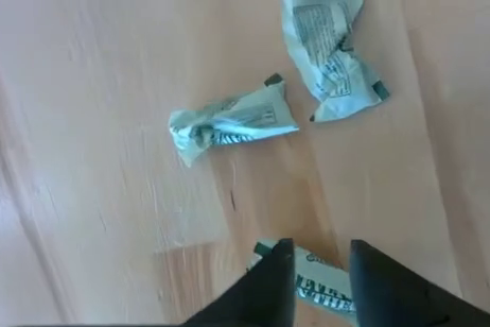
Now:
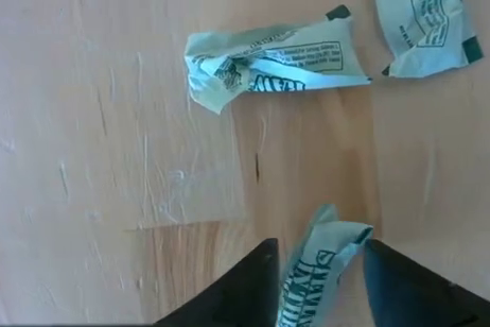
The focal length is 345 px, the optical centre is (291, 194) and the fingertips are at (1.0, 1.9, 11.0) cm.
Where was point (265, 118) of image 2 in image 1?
[234, 162]
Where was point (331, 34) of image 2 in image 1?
[267, 97]
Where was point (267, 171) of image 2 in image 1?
[240, 202]
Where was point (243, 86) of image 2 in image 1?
[207, 144]
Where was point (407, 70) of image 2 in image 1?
[328, 115]
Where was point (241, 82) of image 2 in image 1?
[206, 141]
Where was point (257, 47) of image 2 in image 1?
[213, 115]
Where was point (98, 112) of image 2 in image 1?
[119, 170]
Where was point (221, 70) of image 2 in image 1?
[191, 135]
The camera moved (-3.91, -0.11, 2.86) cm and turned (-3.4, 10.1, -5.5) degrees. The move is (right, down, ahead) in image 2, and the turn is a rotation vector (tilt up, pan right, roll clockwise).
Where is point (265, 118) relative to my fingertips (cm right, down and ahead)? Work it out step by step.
Match in image 1: (234, 162)
Lens distortion: small
Without the rotation = (234, 162) rotated by (3.4, -10.1, 5.5) degrees = (173, 131)
Disparity in x = 173 - 265 = -92 px
Pixels from centre = 173 - 291 = -118 px
Depth = (focal length * move right - pixels from centre * move ahead) / disparity = (345 * (-3.91) - (-118) * 2.86) / (-92) = (-1348.95 - (-337.48)) / (-92) = -1011.47 / (-92) = 11.0 cm
Right of the camera = (x - centre x) * depth / focal length = (265 - 291) * 11.0 / 345 = -0.8 cm
Down from the camera = (y - centre y) * depth / focal length = (118 - 194) * 11.0 / 345 = -2.4 cm
From the fingertips = (right, down, depth) - fingertips = (-0.8, -2.4, 11.0) - (1.0, 1.9, 11.0) = (-1.8, -4.3, 0.0) cm
Between the fingers? no
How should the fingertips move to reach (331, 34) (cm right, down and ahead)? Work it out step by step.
Match in image 1: (267, 97)
Lens distortion: small
Without the rotation = (267, 97) rotated by (3.4, -10.1, 5.5) degrees = (214, 67)
Disparity in x = 214 - 331 = -117 px
Pixels from centre = 214 - 291 = -77 px
Depth = (focal length * move right - pixels from centre * move ahead) / disparity = (345 * (-3.91) - (-77) * 2.86) / (-117) = (-1348.95 - (-220.22)) / (-117) = -1128.73 / (-117) = 9.6 cm
Right of the camera = (x - centre x) * depth / focal length = (331 - 291) * 9.6 / 345 = 1.1 cm
Down from the camera = (y - centre y) * depth / focal length = (34 - 194) * 9.6 / 345 = -4.5 cm
From the fingertips = (right, down, depth) - fingertips = (1.1, -4.5, 9.6) - (1.0, 1.9, 11.0) = (0.1, -6.4, -1.4) cm
Between the fingers? no
